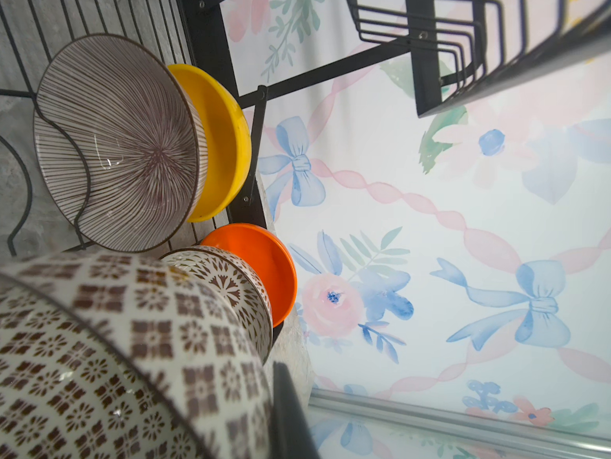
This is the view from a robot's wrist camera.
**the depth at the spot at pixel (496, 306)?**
47.3 centimetres

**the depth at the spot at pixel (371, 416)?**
59.4 centimetres

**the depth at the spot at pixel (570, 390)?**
49.7 centimetres

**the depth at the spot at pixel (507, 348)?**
49.6 centimetres

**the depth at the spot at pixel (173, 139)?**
16.9 centimetres

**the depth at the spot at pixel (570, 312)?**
45.2 centimetres

